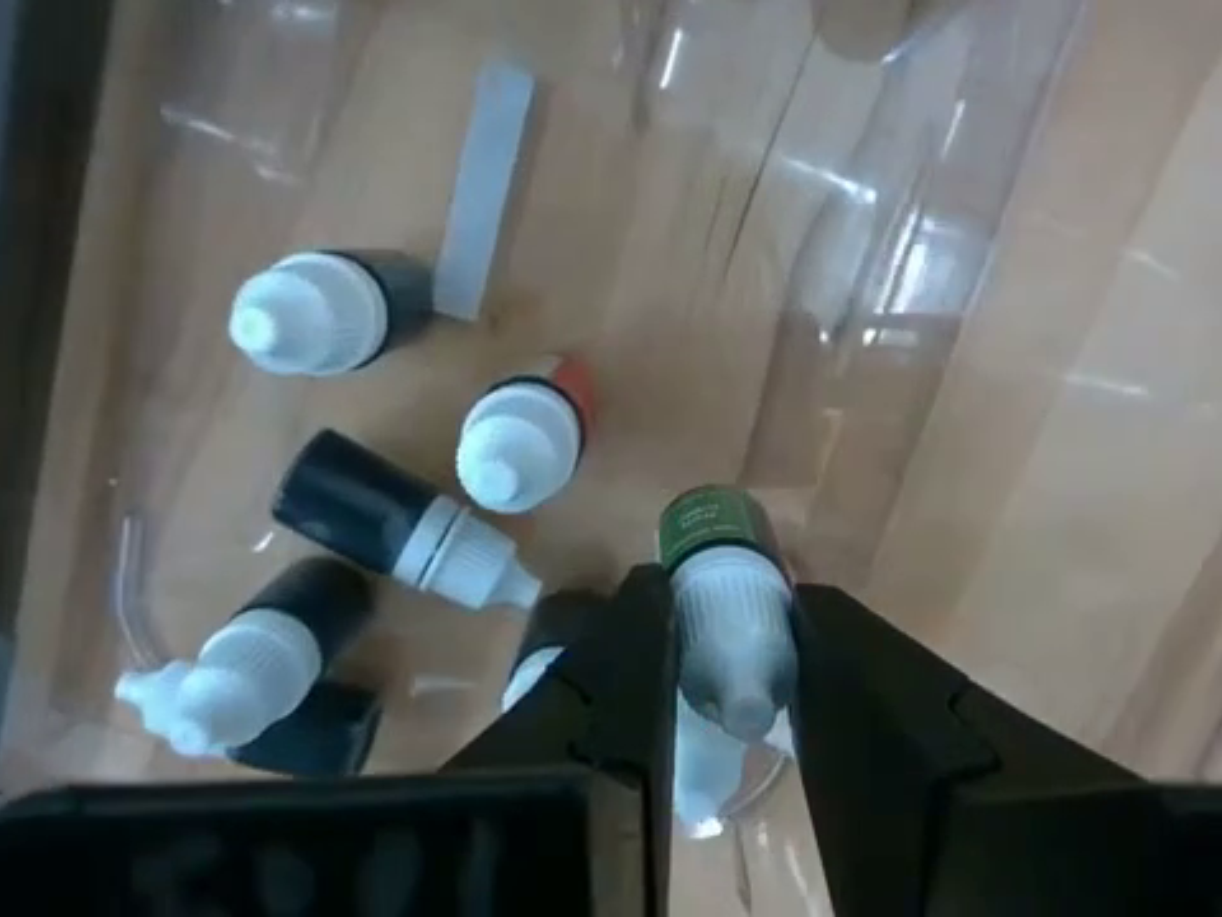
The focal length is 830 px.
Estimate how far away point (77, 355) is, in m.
0.156
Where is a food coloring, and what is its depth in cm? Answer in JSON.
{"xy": [520, 439], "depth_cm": 11.7}
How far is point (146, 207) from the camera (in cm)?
14.8
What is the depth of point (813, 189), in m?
0.148
